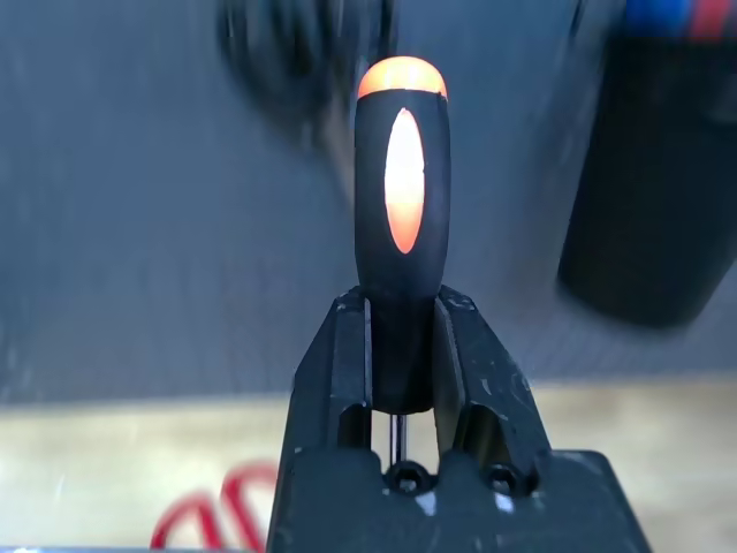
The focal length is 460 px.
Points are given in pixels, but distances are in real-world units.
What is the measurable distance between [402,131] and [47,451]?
361 millimetres

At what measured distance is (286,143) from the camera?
8.82 inches

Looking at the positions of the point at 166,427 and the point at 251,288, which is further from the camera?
the point at 166,427

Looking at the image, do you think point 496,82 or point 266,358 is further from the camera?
point 266,358

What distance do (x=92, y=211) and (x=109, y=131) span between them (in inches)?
1.84

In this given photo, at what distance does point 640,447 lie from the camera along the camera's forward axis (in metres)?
0.389

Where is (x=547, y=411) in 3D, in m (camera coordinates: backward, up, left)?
(-0.404, -0.119, -0.160)

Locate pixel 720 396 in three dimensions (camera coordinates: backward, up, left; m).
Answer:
(-0.438, -0.115, -0.342)

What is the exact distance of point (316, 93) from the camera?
0.201 meters

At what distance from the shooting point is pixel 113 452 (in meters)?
0.331

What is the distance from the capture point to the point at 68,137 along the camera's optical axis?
0.209 m

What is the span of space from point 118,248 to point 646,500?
16.40 inches

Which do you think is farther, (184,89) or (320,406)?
(184,89)

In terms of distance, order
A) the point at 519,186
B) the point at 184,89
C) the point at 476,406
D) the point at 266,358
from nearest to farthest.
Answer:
the point at 476,406 < the point at 184,89 < the point at 519,186 < the point at 266,358

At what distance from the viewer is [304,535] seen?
0.183 ft

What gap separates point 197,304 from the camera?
0.285 metres

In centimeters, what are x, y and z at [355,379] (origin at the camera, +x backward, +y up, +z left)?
(-8.4, -1.9, 0.2)

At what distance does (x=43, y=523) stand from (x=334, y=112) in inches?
12.44

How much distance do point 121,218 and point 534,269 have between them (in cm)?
25.2

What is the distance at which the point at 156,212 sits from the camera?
0.786ft

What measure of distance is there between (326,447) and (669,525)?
0.394 meters

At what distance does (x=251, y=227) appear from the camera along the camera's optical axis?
0.254 meters

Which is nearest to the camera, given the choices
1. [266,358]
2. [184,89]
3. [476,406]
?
[476,406]
